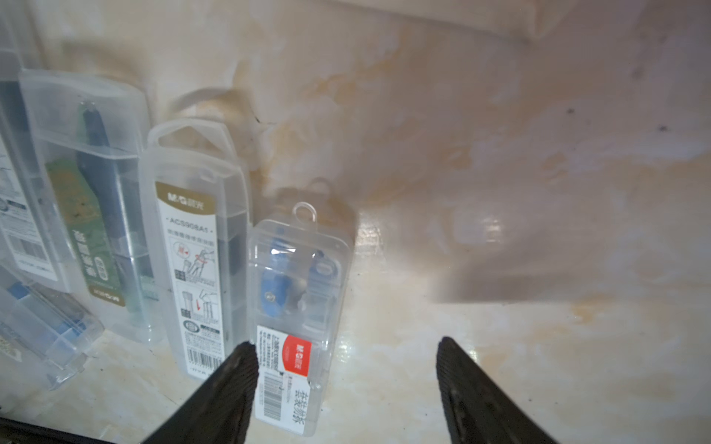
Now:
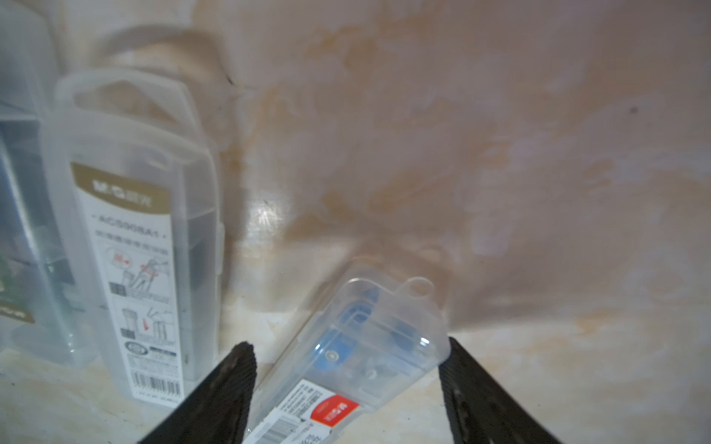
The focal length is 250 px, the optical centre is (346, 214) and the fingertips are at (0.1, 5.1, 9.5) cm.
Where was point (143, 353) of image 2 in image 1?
[196, 331]
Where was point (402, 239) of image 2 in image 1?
[395, 231]
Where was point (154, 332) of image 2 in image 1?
[204, 311]
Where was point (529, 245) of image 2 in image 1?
[507, 233]
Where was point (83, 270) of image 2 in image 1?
[158, 261]
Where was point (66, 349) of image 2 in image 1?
[145, 329]
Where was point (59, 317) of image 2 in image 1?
[141, 302]
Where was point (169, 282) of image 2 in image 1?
[214, 267]
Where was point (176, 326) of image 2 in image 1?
[219, 306]
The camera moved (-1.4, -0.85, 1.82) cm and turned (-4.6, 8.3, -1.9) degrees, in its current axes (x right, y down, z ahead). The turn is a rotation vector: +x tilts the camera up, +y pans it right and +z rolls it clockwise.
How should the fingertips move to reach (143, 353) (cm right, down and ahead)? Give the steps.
Match in image 1: (196, 331)
Lens distortion: small
Corrected for the turn = (196, 331) rotated by (4.6, -8.3, 1.9) degrees = (144, 312)
Parallax in y = 312 − 353 = -41 px
Pixels from centre = 312 − 214 = 98 px
Depth = (focal length × move down − pixels from centre × move ahead) / parallax = (250 × (-0.85) − 98 × 1.82) / (-41) = (-212.5 − 178.36) / (-41) = -390.86 / (-41) = 9.5 cm
Right of the camera ≈ -7.8 cm
Down from the camera ≈ 5.0 cm
From the fingertips = (right, down, depth) − fingertips = (-7.8, 5.0, 9.5) − (0.1, 5.1, 9.5) = (-7.9, -0.1, 0.0) cm
Between the fingers? no
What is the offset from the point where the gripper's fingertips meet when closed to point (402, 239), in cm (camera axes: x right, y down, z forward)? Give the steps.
Match in image 1: (395, 231)
Lens distortion: small
Corrected for the turn = (395, 231) rotated by (4.6, -8.3, 1.9) degrees = (358, 212)
Parallax in x = 358 − 402 = -44 px
Pixels from centre = 358 − 346 = 12 px
Depth = (focal length × move right − pixels from centre × move ahead) / parallax = (250 × (-1.4) − 12 × 1.82) / (-44) = (-350 − 21.84) / (-44) = -371.84 / (-44) = 8.5 cm
Right of the camera = (x − centre x) × depth / focal length = (402 − 346) × 8.5 / 250 = 1.9 cm
Down from the camera = (y − centre y) × depth / focal length = (239 − 214) × 8.5 / 250 = 0.8 cm
From the fingertips = (right, down, depth) − fingertips = (1.9, 0.8, 8.5) − (0.1, 5.1, 9.5) = (1.8, -4.3, -1.0) cm
Between the fingers? no
